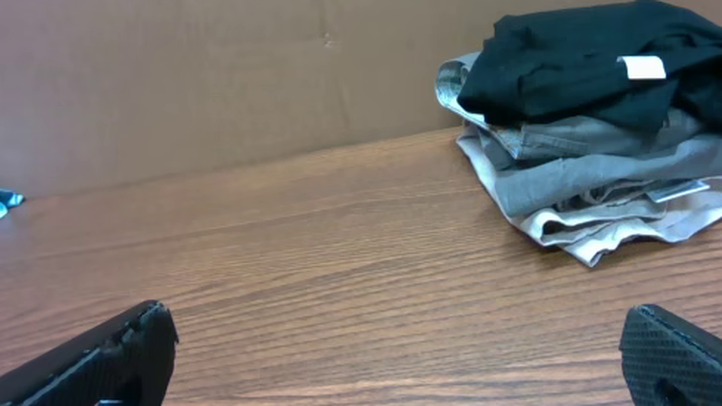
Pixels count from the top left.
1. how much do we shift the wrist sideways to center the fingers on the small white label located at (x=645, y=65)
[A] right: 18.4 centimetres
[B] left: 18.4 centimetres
A
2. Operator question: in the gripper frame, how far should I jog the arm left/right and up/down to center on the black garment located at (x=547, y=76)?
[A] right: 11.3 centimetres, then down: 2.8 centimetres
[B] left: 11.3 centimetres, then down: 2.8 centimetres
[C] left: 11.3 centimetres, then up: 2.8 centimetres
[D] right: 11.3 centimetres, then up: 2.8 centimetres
A
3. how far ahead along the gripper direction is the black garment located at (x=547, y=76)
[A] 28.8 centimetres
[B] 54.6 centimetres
A
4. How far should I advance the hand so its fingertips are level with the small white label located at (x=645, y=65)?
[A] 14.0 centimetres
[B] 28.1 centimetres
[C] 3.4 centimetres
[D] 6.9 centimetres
B
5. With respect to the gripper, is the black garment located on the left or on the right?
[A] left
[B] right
B
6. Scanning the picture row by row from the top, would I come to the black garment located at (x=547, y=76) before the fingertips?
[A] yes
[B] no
A
